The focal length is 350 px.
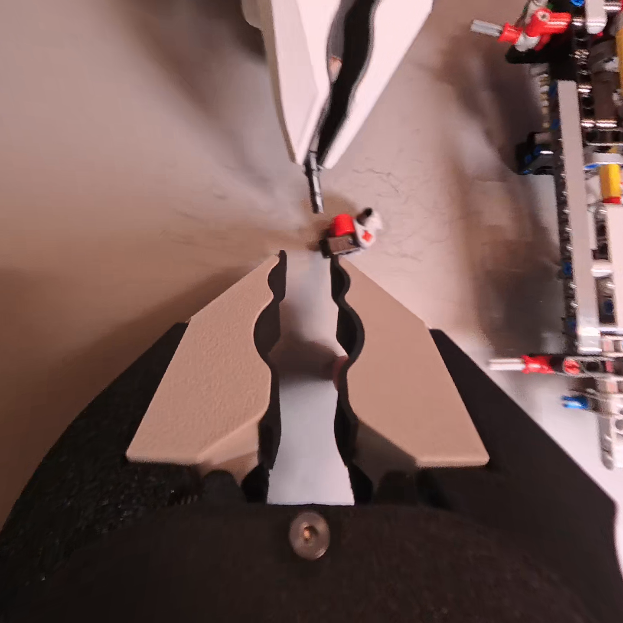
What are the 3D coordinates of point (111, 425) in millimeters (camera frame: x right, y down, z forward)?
(-39, 22, 70)

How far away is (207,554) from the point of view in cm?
5.0

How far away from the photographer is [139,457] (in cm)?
6.5

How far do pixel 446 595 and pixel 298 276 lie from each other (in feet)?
0.417

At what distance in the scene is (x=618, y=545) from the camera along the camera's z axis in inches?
6.91

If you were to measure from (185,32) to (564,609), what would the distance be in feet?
0.749

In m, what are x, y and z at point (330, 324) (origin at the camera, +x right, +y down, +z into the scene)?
(0.008, 0.005, 0.160)

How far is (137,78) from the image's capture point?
0.155 meters

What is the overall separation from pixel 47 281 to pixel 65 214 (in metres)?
0.029

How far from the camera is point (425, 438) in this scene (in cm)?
6.8

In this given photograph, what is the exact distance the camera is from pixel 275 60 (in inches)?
4.21

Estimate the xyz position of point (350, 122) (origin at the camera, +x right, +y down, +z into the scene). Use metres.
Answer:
(0.014, -0.069, 0.123)

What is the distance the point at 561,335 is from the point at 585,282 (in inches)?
2.07

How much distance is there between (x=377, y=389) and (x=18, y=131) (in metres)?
0.178

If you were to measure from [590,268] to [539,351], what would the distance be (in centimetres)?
5.4

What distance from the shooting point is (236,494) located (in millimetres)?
60

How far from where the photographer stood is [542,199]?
193mm

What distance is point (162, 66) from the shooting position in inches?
6.20
